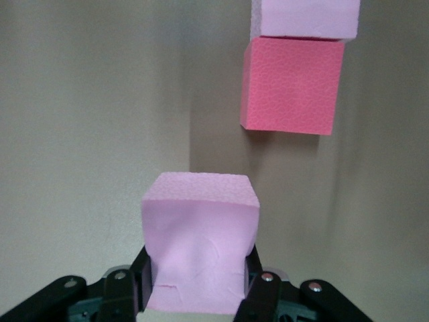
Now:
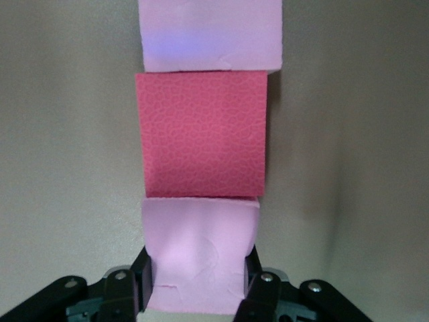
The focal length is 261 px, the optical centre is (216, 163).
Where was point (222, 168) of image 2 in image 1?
[304, 111]
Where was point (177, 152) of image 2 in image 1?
[274, 97]
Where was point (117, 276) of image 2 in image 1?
on the gripper
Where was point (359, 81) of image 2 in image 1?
[397, 66]
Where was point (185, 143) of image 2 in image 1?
[280, 91]
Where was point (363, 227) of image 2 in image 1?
[389, 187]
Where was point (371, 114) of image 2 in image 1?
[404, 93]
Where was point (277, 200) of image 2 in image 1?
[323, 158]
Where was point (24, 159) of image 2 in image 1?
[129, 107]
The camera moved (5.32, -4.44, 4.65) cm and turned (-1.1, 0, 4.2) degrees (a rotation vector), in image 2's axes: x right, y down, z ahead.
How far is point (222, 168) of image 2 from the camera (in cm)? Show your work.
In image 1: (304, 111)
Lens distortion: small
Without the rotation = (304, 111) rotated by (1.1, 0, -4.2) degrees = (300, 99)
Parallax in x = 300 - 222 = 78 px
Pixels from centre = 300 - 216 = 84 px
Depth = (focal length * move right - pixels from centre * move ahead) / parallax = (261 * 5.32 - 84 * 4.65) / 78 = (1388.52 - 390.6) / 78 = 997.92 / 78 = 12.8 cm
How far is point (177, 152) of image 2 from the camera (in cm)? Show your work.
In image 1: (274, 97)
Lens distortion: small
Without the rotation = (274, 97) rotated by (1.1, 0, -4.2) degrees = (269, 88)
Parallax in x = 269 - 177 = 92 px
Pixels from centre = 269 - 216 = 53 px
Depth = (focal length * move right - pixels from centre * move ahead) / parallax = (261 * 5.32 - 53 * 4.65) / 92 = (1388.52 - 246.45) / 92 = 1142.07 / 92 = 12.4 cm
